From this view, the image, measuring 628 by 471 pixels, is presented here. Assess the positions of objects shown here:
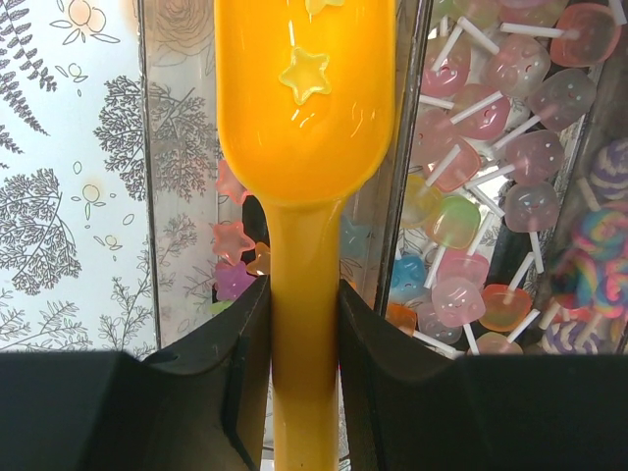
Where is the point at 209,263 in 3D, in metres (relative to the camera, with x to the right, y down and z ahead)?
(-0.049, 0.012, 0.196)

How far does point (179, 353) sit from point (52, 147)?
16.4cm

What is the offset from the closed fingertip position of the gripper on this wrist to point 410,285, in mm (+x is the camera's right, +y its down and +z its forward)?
(49, 3, 27)

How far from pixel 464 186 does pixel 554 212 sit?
3.9cm

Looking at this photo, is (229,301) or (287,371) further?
(229,301)

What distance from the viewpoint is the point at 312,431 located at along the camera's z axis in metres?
0.125

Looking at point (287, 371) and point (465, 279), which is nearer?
point (287, 371)

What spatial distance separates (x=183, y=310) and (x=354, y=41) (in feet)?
0.513

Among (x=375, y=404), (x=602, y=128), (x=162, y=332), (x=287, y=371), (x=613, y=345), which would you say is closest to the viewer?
(x=375, y=404)

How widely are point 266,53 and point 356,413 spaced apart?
99mm

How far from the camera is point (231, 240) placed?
0.619 feet

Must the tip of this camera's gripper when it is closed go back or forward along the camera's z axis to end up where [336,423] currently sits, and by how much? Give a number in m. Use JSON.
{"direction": "back", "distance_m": 0.020}

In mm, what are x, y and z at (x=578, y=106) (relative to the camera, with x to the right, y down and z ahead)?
(105, -51, 147)

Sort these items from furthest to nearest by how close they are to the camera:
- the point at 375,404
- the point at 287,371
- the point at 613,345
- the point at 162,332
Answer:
the point at 162,332 → the point at 613,345 → the point at 287,371 → the point at 375,404

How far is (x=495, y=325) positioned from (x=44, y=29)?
0.801 ft

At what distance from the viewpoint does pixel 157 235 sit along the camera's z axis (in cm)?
19.4

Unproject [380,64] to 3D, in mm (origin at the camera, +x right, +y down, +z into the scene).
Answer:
(22, -52, 114)

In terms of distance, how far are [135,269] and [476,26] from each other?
7.47 inches

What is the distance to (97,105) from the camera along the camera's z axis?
0.178 m

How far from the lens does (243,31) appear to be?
0.112m

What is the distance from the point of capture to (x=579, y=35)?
0.452ft

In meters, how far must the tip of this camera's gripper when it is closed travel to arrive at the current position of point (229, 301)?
0.064

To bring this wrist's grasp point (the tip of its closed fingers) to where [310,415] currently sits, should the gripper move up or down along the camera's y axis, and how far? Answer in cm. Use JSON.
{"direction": "down", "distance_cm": 3.9}

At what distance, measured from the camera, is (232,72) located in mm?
115

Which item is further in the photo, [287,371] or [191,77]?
[191,77]

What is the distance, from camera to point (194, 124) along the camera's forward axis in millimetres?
175

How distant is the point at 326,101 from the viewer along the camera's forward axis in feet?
0.371
